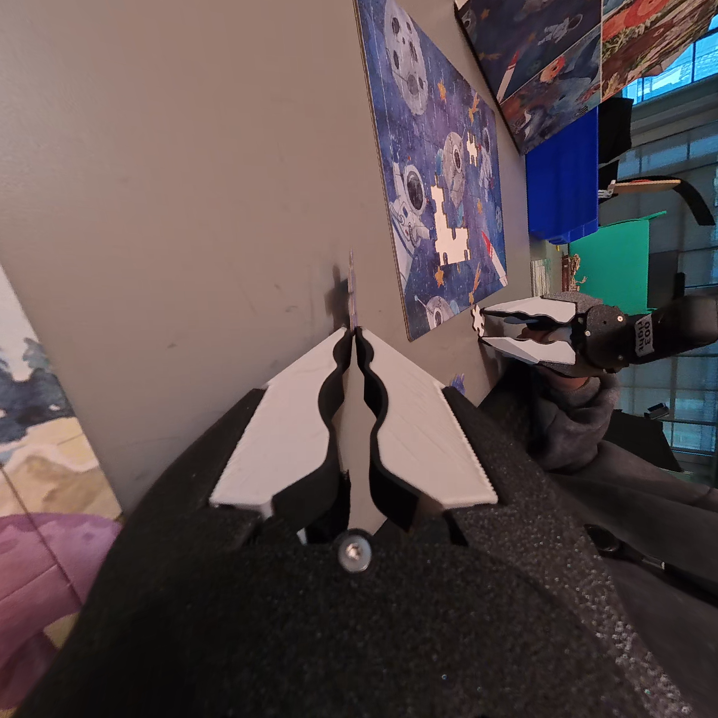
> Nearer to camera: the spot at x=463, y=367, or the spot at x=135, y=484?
The spot at x=135, y=484.
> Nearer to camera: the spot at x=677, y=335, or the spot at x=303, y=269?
The spot at x=303, y=269.
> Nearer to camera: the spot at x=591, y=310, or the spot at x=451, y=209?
The spot at x=451, y=209.
